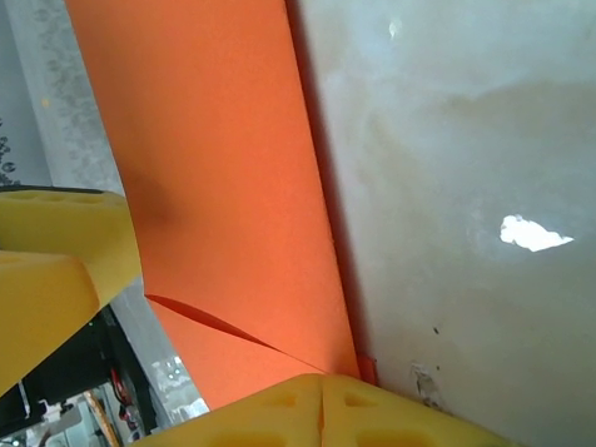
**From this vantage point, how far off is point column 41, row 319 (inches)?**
4.4 inches from the camera.

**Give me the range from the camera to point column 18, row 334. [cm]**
It's 10.8 centimeters away.

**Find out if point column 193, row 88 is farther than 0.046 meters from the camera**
yes

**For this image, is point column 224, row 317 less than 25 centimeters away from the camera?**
yes

